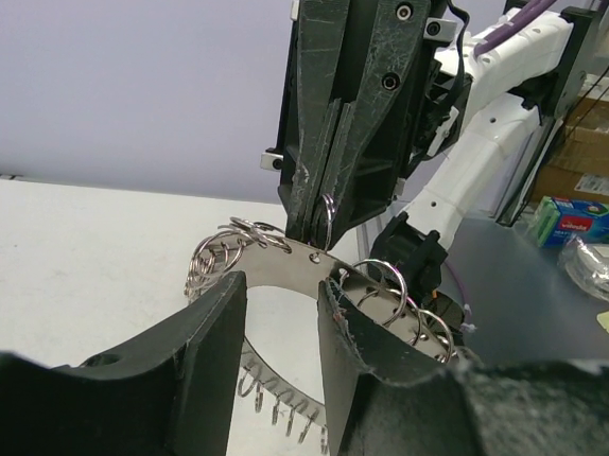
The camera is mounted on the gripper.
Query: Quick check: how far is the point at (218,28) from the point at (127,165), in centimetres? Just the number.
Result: 32.4
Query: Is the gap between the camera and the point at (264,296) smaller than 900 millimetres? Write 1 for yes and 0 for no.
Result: 1
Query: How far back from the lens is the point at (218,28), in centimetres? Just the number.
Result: 66.2
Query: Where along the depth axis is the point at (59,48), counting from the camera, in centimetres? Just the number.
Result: 68.2
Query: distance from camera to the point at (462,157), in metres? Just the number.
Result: 0.484
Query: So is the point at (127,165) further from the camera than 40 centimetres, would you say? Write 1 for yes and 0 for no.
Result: 1
